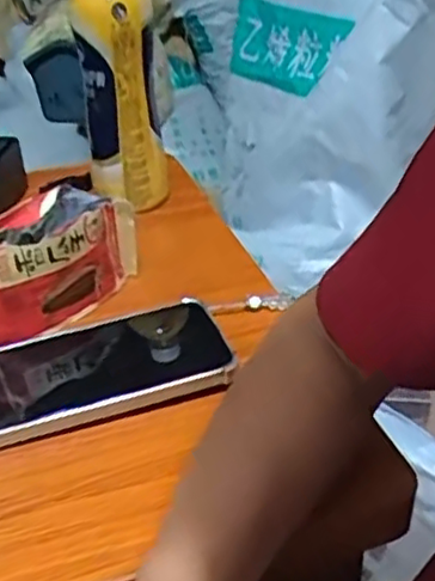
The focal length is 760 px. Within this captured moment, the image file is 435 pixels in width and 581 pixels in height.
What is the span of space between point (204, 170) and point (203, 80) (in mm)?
282

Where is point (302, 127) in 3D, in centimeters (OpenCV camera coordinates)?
(11.8, -22.5, 106.3)

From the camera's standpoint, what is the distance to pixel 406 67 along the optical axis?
0.96 m

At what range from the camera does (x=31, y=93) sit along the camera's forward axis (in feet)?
5.51

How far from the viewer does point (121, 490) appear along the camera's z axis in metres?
0.39

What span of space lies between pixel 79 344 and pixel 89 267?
0.176 feet

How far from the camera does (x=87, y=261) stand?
0.50 meters

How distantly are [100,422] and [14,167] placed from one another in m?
0.36

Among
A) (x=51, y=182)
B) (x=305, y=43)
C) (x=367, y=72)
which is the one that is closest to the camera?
(x=51, y=182)

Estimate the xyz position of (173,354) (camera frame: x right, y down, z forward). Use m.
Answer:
(-0.044, 0.065, 0.760)

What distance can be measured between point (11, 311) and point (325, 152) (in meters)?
0.64

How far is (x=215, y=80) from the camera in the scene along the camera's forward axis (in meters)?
1.96

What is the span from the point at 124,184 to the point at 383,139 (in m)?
0.46

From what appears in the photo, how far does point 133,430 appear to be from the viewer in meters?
0.43

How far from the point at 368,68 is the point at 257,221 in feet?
0.93

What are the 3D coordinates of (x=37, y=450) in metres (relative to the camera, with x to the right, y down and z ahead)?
(-0.099, 0.088, 0.412)

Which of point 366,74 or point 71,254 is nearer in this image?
point 71,254

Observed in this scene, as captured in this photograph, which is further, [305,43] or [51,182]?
[305,43]

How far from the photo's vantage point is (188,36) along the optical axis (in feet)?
5.84

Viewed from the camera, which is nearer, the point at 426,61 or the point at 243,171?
the point at 426,61

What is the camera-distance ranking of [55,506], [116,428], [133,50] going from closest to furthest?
[55,506] < [116,428] < [133,50]

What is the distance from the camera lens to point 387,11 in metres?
0.91

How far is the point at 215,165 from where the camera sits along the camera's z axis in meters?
1.78
